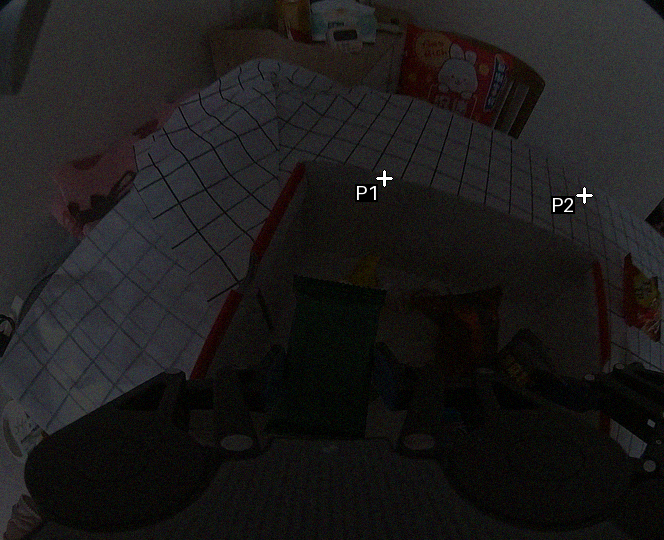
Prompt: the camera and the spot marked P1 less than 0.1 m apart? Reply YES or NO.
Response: NO.

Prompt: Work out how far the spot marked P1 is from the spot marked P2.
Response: Just about 0.445 m.

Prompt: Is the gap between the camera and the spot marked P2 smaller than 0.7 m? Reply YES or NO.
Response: YES.

